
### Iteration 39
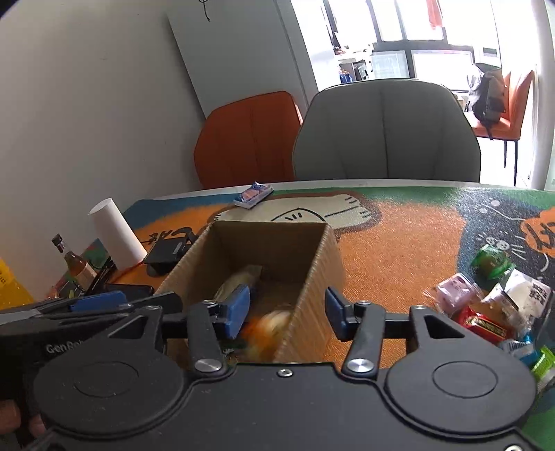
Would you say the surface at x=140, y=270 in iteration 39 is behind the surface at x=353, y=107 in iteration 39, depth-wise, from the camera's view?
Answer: No
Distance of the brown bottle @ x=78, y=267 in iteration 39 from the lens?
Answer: As far as I can tell, the brown bottle @ x=78, y=267 in iteration 39 is 41.5 cm from the camera.

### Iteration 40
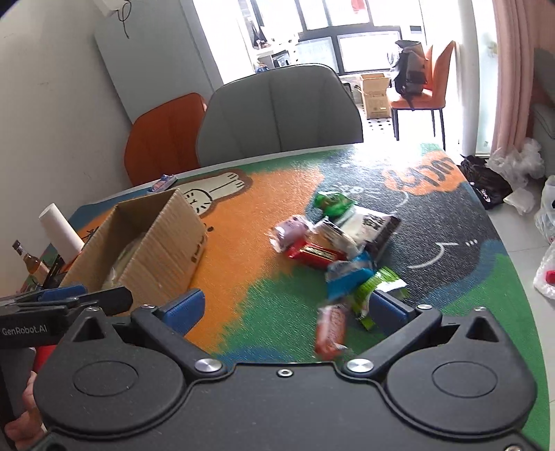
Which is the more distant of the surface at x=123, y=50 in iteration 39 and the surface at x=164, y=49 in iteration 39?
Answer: Checking the surface at x=123, y=50 in iteration 39 against the surface at x=164, y=49 in iteration 39, the farther from the camera turns out to be the surface at x=164, y=49 in iteration 39.
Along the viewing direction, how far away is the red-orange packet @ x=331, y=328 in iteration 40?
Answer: The camera is separated from the red-orange packet @ x=331, y=328 in iteration 40 by 21.9 cm.
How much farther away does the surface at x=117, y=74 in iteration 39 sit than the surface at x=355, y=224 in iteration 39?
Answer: The distance from the camera to the surface at x=117, y=74 in iteration 39 exceeds that to the surface at x=355, y=224 in iteration 39 by 25.6 cm.
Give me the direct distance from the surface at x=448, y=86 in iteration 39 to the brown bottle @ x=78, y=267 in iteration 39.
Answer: From the surface at x=448, y=86 in iteration 39 to the brown bottle @ x=78, y=267 in iteration 39 it is 336.2 cm.
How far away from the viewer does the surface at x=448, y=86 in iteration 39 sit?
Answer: The picture puts the surface at x=448, y=86 in iteration 39 at a depth of 217.8 cm.
